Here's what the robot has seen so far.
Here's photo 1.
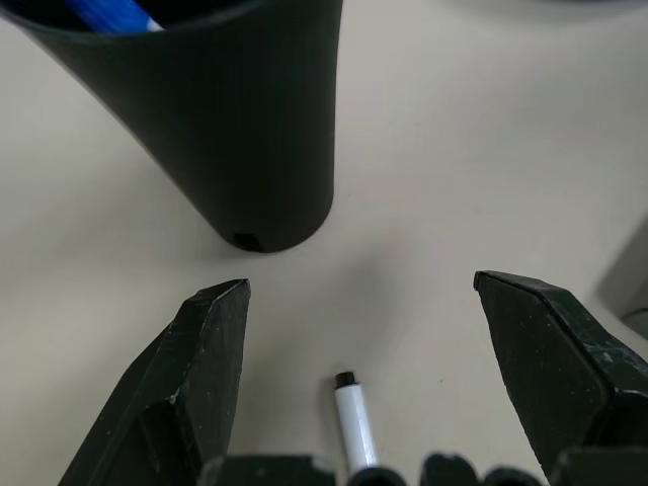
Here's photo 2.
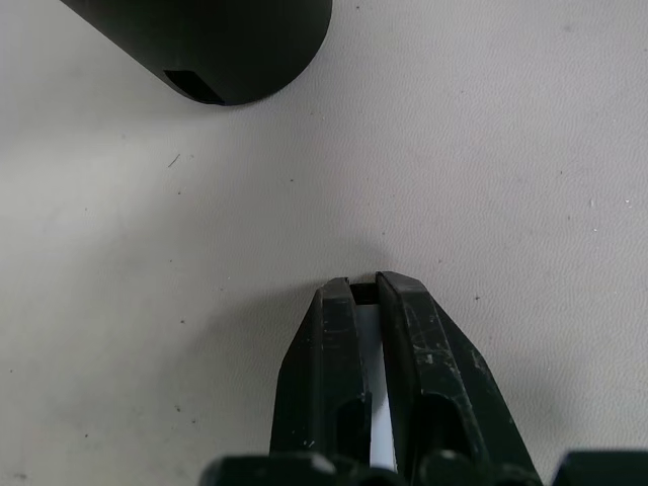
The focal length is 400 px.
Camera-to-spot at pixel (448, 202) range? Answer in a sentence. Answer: The spot at pixel (448, 202) has a depth from the camera of 11.7 cm.
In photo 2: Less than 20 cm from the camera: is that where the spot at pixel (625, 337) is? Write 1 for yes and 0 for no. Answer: 1
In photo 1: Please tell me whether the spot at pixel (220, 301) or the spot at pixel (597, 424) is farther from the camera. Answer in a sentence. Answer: Given the spot at pixel (220, 301) and the spot at pixel (597, 424), the farther one from the lens is the spot at pixel (220, 301).
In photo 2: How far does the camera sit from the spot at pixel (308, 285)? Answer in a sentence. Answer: The spot at pixel (308, 285) lies at roughly 11.9 cm from the camera.
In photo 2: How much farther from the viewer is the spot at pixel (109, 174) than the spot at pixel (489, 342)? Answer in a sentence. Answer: The additional distance from the camera to the spot at pixel (109, 174), beyond the spot at pixel (489, 342), is 2.5 cm.
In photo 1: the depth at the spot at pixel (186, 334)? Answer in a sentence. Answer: The image puts the spot at pixel (186, 334) at a depth of 6.9 cm.
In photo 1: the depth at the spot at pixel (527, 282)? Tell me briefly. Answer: The spot at pixel (527, 282) sits 8.5 cm from the camera.
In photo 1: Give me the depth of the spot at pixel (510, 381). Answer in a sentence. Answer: The spot at pixel (510, 381) lies at roughly 8.8 cm from the camera.
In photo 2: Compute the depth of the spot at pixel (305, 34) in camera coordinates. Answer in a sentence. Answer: The spot at pixel (305, 34) lies at roughly 11.6 cm from the camera.
